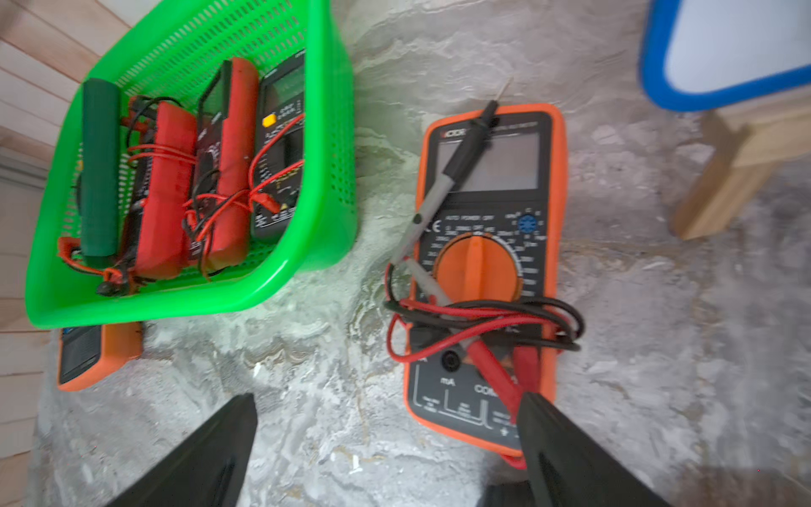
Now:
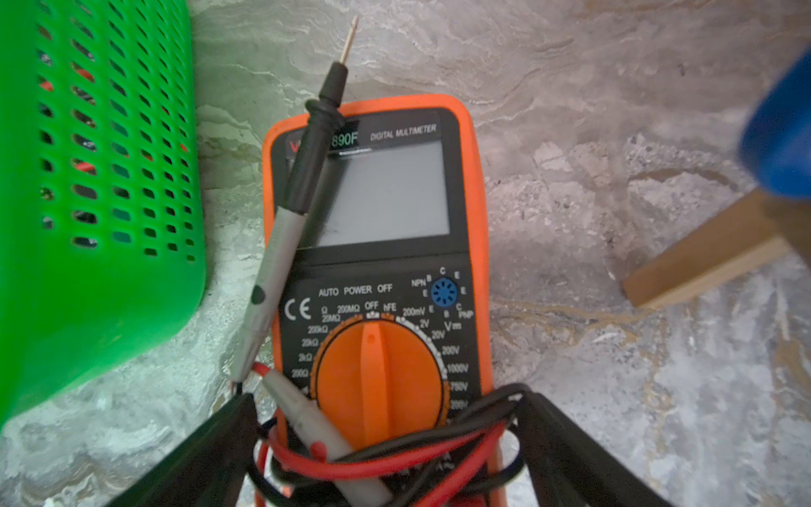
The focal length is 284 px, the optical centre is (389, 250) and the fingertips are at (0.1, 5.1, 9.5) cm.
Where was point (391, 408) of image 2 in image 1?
[482, 286]
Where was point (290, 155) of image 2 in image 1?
[440, 140]
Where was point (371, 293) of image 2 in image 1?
[478, 220]
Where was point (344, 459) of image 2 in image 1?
[447, 306]
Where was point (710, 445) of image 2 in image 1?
[759, 354]
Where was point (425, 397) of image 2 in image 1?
[505, 284]
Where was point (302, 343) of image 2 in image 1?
[431, 246]
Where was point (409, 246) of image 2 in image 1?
[508, 195]
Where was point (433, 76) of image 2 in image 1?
[513, 90]
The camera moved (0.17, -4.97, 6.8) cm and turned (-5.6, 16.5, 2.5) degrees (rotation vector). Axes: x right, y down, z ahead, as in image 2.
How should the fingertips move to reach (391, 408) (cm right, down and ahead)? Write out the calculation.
In image 1: (482, 286)
Lens distortion: small
With the camera's turn undone = (482, 286) rotated by (5.6, -16.5, -2.5) degrees = (398, 255)
Parallax in y = 255 − 408 = -153 px
Pixels from centre = 255 − 250 = 5 px
Depth = (focal length × move down − pixels from centre × move ahead) / parallax = (284 × (-4.97) − 5 × 6.8) / (-153) = (-1411.48 − 34) / (-153) = -1445.48 / (-153) = 9.4 cm
Right of the camera ≈ 0.1 cm
Down from the camera ≈ 4.9 cm
Offset = (right, down, depth) − fingertips = (0.1, 4.9, 9.4) − (0.1, 5.1, 9.5) = (0.0, -0.2, -0.1) cm
Between the fingers? yes
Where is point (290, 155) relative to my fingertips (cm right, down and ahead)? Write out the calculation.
In image 1: (440, 140)
Lens distortion: small, but non-square pixels can throw off triangulation
Estimated depth ≈ 10.2 cm
Right of the camera ≈ -3.5 cm
Down from the camera ≈ -3.2 cm
Offset = (right, down, depth) − fingertips = (-3.5, -3.2, 10.2) − (0.1, 5.1, 9.5) = (-3.6, -8.3, 0.7) cm
Between the fingers? no
